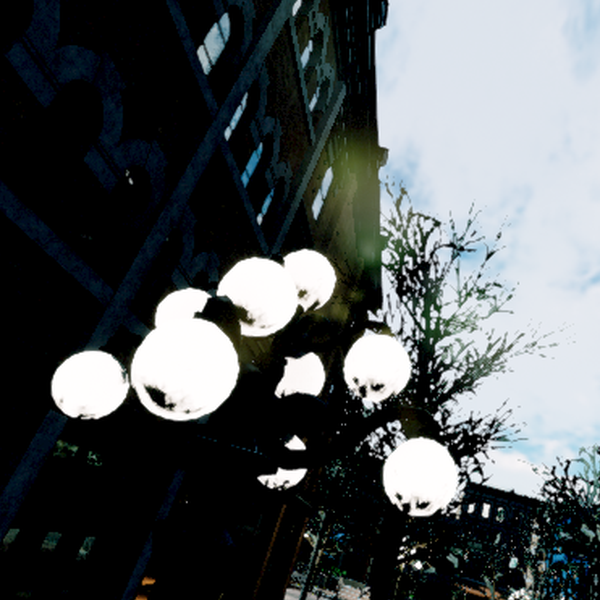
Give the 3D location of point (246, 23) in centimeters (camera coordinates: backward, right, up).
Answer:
(-654, -61, 341)

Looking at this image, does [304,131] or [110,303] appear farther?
[304,131]

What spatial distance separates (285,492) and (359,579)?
42.6 metres

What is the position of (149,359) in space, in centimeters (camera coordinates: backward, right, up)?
(-125, -33, -14)

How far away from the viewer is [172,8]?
16.7 ft

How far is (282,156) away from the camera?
875cm

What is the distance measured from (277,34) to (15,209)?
4646 millimetres

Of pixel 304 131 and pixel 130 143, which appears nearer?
pixel 130 143

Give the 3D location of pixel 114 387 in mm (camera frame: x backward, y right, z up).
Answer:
(-2016, -658, -316)

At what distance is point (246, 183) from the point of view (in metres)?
8.15

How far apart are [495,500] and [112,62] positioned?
61.3 meters

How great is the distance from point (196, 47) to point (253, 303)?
504 cm

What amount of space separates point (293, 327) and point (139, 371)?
85 centimetres

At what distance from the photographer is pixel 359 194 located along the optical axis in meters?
17.9

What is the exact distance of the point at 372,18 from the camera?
12106 mm

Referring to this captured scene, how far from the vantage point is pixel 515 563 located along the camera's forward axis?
27173 mm

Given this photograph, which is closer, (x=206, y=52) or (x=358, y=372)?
(x=358, y=372)

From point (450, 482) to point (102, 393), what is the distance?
1258mm

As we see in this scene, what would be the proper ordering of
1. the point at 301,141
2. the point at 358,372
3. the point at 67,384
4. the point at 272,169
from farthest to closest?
the point at 301,141 → the point at 272,169 → the point at 67,384 → the point at 358,372

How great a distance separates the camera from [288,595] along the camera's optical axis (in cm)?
2834

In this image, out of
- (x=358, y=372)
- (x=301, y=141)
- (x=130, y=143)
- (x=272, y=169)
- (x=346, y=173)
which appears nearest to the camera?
(x=358, y=372)

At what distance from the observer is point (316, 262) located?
2049 millimetres

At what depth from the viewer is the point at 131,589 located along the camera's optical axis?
23.1ft
